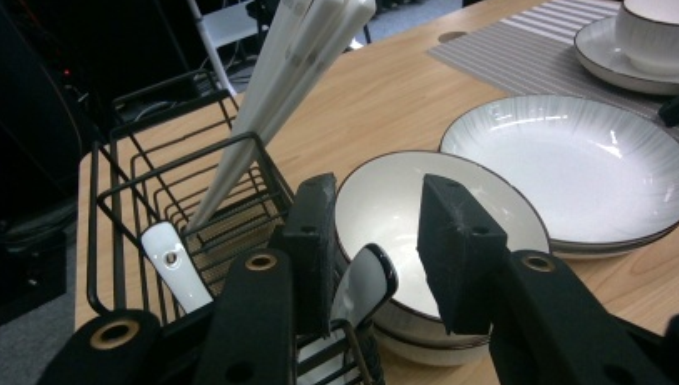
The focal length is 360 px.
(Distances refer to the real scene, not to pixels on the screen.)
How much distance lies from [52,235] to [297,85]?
1510 mm

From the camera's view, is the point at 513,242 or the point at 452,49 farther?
the point at 452,49

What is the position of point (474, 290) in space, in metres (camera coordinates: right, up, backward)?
(0.029, -0.021, -0.077)

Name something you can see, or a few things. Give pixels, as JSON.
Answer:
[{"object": "black wire cutlery basket", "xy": [150, 202]}]

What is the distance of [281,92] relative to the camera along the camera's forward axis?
151 millimetres

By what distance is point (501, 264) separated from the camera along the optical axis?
0.074 m

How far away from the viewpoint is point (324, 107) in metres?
0.468

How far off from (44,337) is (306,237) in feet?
4.409

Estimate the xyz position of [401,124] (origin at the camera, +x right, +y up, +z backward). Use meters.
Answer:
(0.071, 0.078, -0.414)

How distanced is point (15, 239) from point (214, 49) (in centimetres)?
109.6

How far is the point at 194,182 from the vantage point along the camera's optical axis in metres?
0.397

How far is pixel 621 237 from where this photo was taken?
23.9cm

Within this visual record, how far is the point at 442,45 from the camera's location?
1.774 ft

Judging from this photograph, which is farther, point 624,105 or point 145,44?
point 145,44

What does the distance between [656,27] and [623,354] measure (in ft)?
1.429

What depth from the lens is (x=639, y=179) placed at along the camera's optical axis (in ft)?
0.923

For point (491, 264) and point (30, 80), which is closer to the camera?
point (491, 264)

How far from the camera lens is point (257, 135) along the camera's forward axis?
175 millimetres
